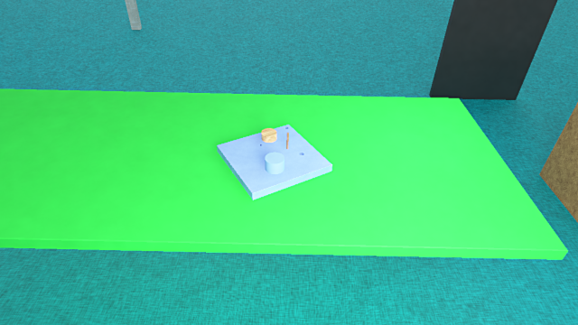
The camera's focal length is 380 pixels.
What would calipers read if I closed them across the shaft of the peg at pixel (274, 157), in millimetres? 45 mm
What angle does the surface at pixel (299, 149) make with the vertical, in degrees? 88 deg
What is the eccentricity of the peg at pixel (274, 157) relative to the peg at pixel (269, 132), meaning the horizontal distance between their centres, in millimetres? 128 mm
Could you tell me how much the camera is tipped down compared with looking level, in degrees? 37 deg
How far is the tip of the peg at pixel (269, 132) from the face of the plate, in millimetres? 19 mm
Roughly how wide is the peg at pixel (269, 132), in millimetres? 40 mm
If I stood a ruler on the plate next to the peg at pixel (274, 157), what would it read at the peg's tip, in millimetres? 31 mm
